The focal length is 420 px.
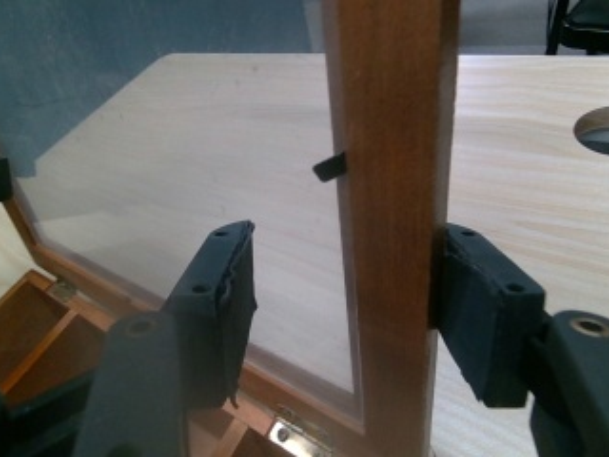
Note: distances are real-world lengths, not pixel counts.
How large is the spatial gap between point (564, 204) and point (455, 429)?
5.63 inches

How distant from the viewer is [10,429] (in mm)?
56

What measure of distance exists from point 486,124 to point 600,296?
0.484 feet

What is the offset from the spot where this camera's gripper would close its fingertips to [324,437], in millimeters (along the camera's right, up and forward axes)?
(-3, -62, 24)

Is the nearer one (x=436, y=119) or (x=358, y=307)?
(x=436, y=119)

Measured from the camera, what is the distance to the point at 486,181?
26.4 cm

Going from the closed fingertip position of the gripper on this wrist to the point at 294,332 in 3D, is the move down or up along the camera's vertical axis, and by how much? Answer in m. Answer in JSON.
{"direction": "down", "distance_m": 0.023}

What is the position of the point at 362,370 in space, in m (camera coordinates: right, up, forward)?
(0.014, -0.033, 0.097)

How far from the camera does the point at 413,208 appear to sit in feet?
0.23

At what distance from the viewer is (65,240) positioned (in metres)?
0.23

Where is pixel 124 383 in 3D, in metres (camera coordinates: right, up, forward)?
(-0.023, -0.020, 0.053)

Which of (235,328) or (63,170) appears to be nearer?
(235,328)

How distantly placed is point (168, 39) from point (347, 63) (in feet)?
0.16

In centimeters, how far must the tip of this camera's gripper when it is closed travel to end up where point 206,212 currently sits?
4.1

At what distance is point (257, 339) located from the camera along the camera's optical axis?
0.464ft

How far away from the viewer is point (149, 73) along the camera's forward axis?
105mm

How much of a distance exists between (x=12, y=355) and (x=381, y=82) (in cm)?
28.2

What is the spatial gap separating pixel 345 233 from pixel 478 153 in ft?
0.77

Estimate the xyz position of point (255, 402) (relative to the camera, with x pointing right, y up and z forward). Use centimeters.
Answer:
(-1.9, -6.8, 16.1)

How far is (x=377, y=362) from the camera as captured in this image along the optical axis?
0.305 ft

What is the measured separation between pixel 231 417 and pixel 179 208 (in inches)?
3.37

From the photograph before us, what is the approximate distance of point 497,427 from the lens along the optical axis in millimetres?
176

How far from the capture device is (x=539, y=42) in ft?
3.97

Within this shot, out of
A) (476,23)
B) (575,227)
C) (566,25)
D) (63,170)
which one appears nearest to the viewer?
(63,170)

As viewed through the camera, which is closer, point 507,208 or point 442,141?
point 442,141

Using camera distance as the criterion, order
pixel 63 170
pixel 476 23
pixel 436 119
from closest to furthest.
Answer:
pixel 436 119, pixel 63 170, pixel 476 23

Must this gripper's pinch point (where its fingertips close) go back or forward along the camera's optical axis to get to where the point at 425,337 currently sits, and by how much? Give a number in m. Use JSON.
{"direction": "back", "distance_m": 0.030}
